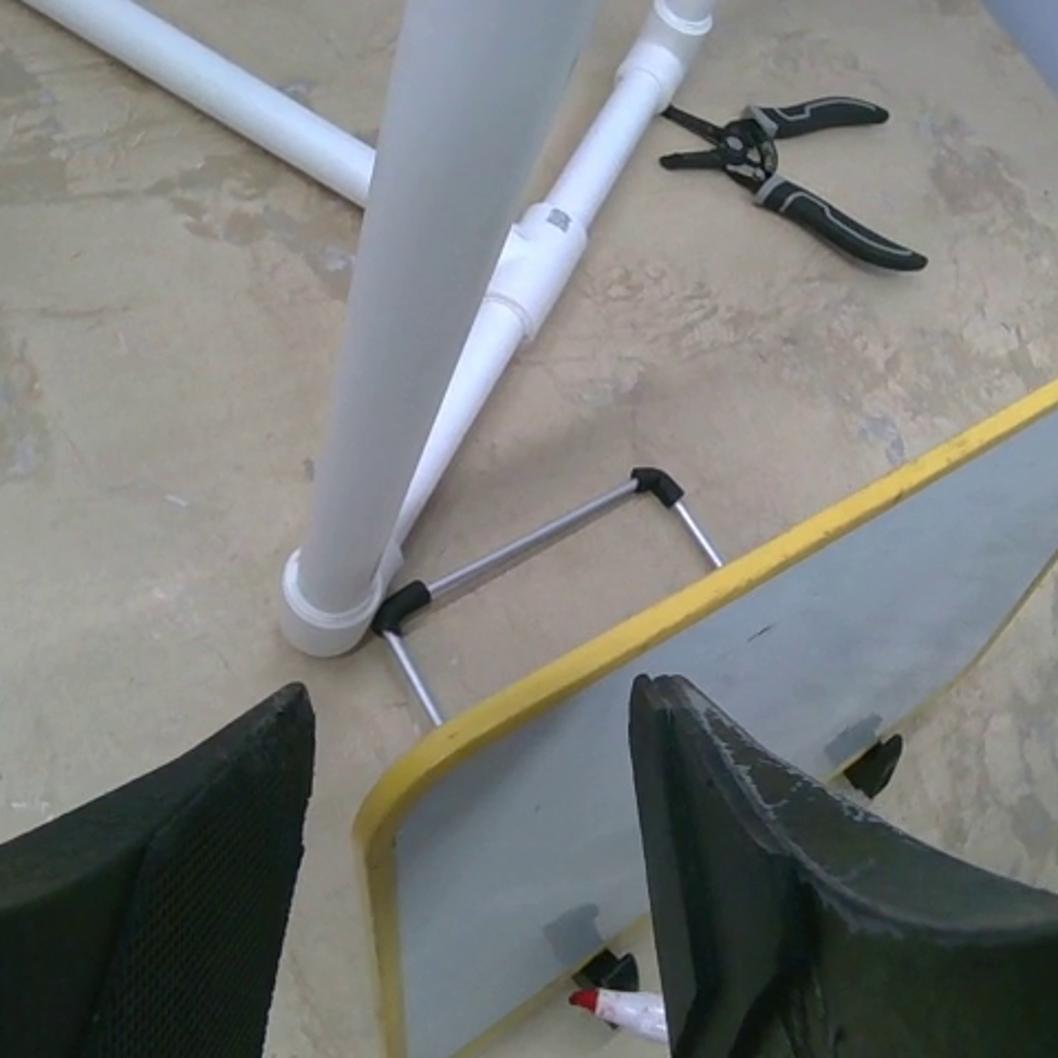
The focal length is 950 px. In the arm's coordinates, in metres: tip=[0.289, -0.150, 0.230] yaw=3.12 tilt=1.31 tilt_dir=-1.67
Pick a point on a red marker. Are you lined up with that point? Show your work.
Red marker: at (631, 1012)
Going straight down, the gripper lands at: (480, 702)
Gap right in the image ≈ 0.105 m
Gap up in the image ≈ -0.047 m
Image right, in the arm's axes = (cos(yaw), sin(yaw)) = (cos(3.12), sin(3.12)) = (-1.000, 0.022)
Image up, in the arm's axes = (-sin(yaw), cos(yaw)) = (-0.022, -1.000)
Move = gap right * image right + gap up * image up = 0.105 * (-1.000, 0.022) + (-0.047) * (-0.022, -1.000) = (-0.104, 0.049) m
Target = tip + move = (0.289, -0.150) + (-0.104, 0.049) = (0.185, -0.101) m
Length of the move = sqrt((-0.104)^2 + 0.049^2) = 0.115 m
Lined up (within 0.02 m)? 0.115 >= 0.02, so no
